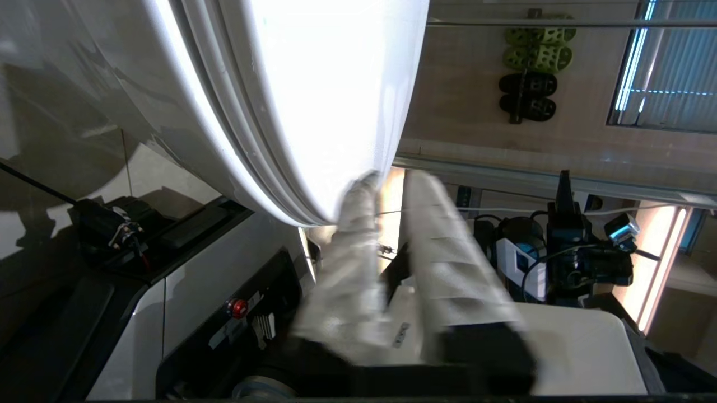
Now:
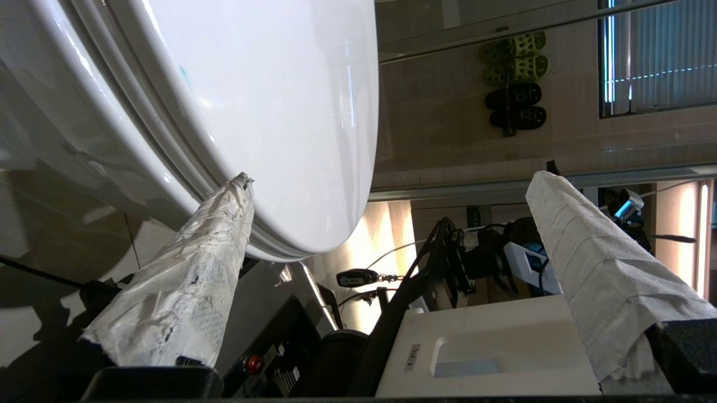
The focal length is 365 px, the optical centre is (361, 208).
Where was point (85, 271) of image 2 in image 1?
[75, 184]
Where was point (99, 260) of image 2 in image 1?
[90, 175]
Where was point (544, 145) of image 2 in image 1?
[546, 140]
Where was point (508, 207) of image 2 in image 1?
[499, 195]
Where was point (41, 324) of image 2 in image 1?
[25, 231]
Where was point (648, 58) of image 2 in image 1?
[669, 75]
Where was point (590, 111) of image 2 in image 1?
[598, 114]
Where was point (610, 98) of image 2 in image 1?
[621, 107]
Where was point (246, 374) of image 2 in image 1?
[229, 316]
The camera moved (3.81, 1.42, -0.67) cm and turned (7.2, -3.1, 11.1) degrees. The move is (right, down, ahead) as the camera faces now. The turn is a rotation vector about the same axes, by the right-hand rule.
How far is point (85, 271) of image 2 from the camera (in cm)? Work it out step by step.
Same point in image 1: (75, 184)
Lens distortion: small
With the camera's turn undone = (75, 184) rotated by (-7.2, 3.1, -11.1) degrees = (108, 282)
Parallax in x = 108 − 85 = 23 px
Pixels from centre = 108 − 361 = -253 px
Depth = (focal length × move right − pixels from centre × move ahead) / parallax = (365 × 3.81 − (-253) × (-0.67)) / 23 = (1390.65 − 169.51) / 23 = 1221.14 / 23 = 53.1 cm
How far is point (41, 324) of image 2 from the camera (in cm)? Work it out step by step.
Same point in image 1: (25, 231)
Lens distortion: small
With the camera's turn undone = (25, 231) rotated by (-7.2, 3.1, -11.1) degrees = (66, 337)
Parallax in x = 66 − 41 = 25 px
Pixels from centre = 66 − 361 = -295 px
Depth = (focal length × move right − pixels from centre × move ahead) / parallax = (365 × 3.81 − (-295) × (-0.67)) / 25 = (1390.65 − 197.65) / 25 = 1193 / 25 = 47.7 cm
